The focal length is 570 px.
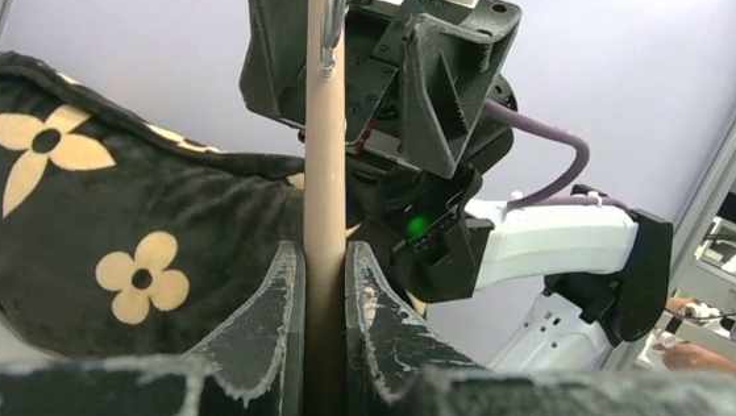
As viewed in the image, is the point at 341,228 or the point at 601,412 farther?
the point at 341,228

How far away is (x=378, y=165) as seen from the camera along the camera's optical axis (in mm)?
310

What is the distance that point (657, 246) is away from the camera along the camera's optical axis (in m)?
0.509

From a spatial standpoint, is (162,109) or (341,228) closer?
(341,228)

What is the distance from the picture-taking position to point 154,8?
2.563 feet

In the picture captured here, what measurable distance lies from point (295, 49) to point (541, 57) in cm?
61.1

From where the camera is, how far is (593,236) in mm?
487

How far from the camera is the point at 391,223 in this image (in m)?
0.375

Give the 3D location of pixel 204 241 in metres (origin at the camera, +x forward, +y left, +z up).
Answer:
(0.607, 0.177, -0.036)

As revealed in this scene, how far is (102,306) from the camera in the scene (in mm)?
614

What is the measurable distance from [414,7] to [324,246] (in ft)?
0.657

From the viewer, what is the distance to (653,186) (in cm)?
79.5

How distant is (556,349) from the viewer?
530 millimetres

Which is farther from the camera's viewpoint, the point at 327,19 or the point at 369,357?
the point at 327,19

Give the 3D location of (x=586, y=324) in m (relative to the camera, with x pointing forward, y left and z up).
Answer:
(0.529, -0.196, -0.105)

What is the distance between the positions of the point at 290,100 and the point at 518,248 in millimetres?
249

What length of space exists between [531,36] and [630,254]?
373 millimetres

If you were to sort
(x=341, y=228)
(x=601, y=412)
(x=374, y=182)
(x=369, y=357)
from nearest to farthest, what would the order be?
(x=601, y=412)
(x=369, y=357)
(x=341, y=228)
(x=374, y=182)

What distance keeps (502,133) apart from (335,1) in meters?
0.257

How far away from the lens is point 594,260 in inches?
19.68

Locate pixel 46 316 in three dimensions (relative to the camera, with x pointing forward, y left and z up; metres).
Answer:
(0.633, 0.368, -0.124)

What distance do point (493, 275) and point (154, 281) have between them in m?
0.365

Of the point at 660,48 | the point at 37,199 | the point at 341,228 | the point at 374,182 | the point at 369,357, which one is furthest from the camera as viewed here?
the point at 660,48
